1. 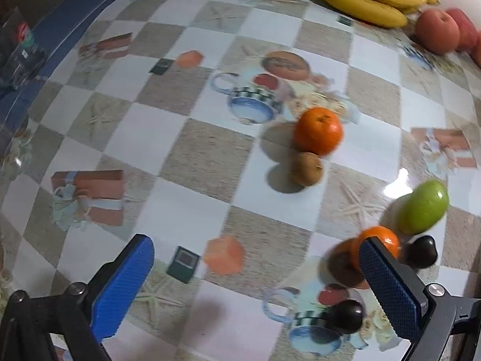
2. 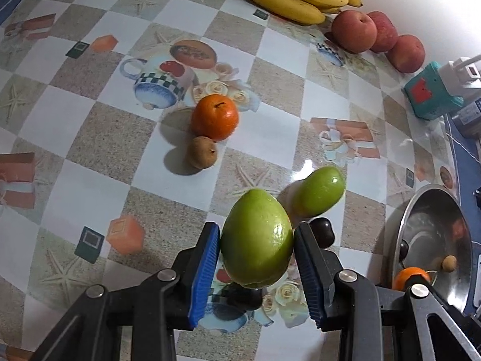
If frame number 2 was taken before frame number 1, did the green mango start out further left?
Yes.
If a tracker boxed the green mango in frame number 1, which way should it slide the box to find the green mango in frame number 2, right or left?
Left.
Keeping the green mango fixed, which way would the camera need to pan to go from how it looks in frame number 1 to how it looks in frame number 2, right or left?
Right.
